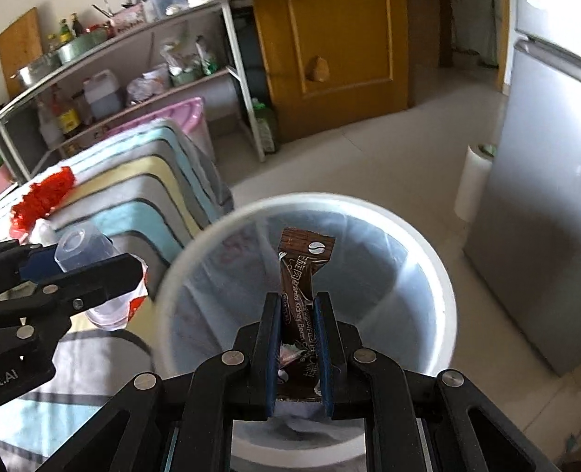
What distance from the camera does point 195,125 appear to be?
88.8 centimetres

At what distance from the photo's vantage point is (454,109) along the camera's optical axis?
142.5 cm

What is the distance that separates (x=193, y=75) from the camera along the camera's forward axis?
1081mm

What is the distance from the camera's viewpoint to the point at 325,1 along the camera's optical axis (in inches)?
35.29

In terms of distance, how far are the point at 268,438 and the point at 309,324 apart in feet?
0.449

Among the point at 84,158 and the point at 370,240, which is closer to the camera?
the point at 370,240

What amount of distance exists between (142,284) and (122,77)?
56.12 inches

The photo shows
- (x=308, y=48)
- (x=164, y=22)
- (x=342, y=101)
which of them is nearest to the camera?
(x=164, y=22)

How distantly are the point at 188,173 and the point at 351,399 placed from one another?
44.7cm

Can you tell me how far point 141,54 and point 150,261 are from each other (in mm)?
1348

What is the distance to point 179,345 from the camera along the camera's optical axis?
0.715 ft

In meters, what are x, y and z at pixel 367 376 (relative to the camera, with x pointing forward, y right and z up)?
(0.071, 0.021, -0.039)

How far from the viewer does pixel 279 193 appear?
1064 millimetres

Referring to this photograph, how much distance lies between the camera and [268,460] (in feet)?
0.433

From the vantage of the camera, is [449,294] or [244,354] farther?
[449,294]

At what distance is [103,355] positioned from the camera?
15.2cm

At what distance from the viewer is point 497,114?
1.371m

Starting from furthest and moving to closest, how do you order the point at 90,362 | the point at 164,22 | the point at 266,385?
the point at 164,22
the point at 90,362
the point at 266,385

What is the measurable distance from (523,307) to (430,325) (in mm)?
559

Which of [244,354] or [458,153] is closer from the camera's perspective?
[244,354]

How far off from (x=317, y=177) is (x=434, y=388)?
3.498ft

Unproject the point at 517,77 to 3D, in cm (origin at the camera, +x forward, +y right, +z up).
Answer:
(33.7, 41.4, 28.7)

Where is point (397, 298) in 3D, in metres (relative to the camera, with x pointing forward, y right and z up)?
(0.255, 0.102, -0.060)
